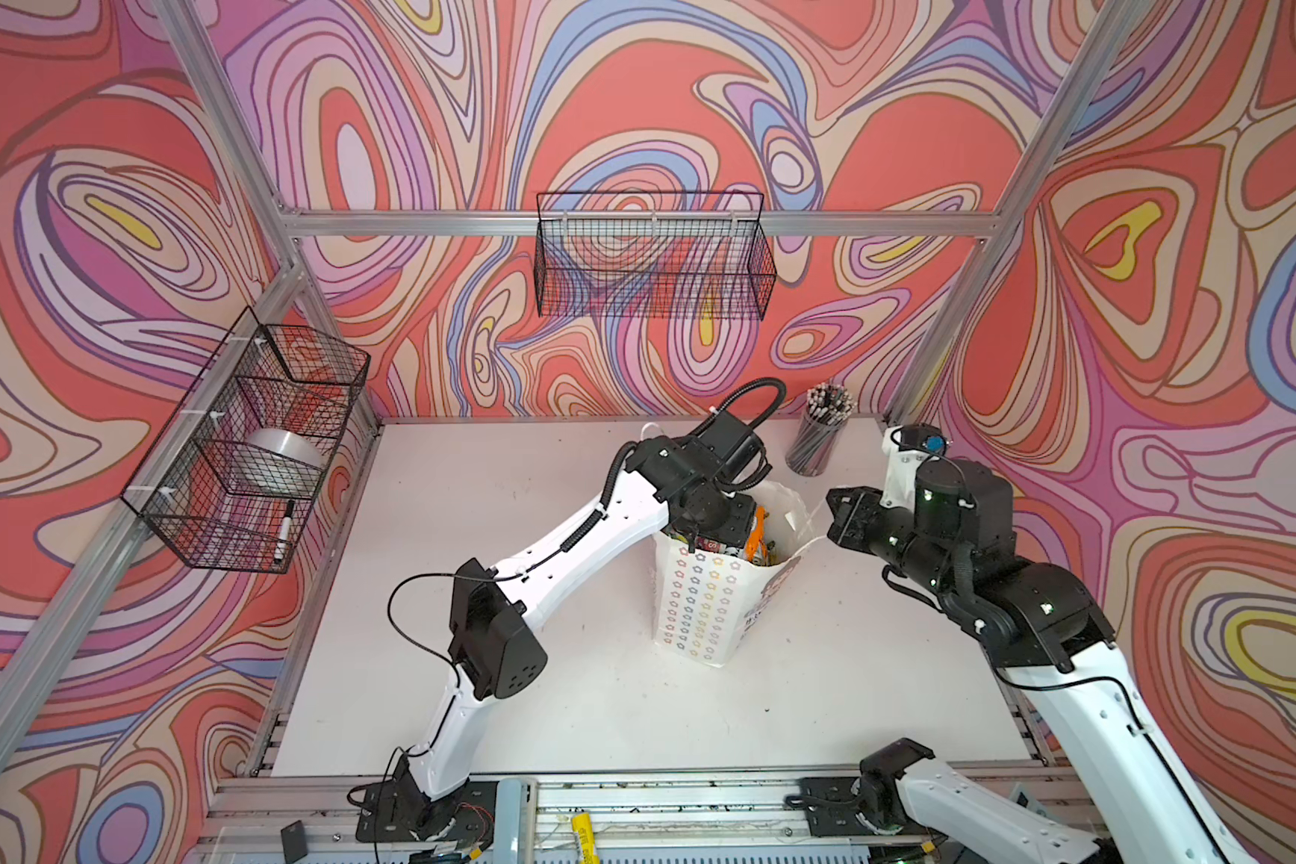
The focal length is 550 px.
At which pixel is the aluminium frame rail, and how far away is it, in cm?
(545, 222), 90.1 cm
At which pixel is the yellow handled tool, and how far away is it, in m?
(581, 822), 0.719 m
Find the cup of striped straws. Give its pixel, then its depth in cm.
(830, 405), 101.6 cm
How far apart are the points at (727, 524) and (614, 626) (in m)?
0.324
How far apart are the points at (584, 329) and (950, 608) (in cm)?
84.1
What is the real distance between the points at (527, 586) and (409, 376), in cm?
82.4
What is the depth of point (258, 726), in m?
0.861
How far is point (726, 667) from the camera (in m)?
0.874
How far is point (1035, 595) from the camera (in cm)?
42.6
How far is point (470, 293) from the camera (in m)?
1.048
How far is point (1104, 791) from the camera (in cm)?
40.6
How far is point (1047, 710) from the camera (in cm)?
42.8
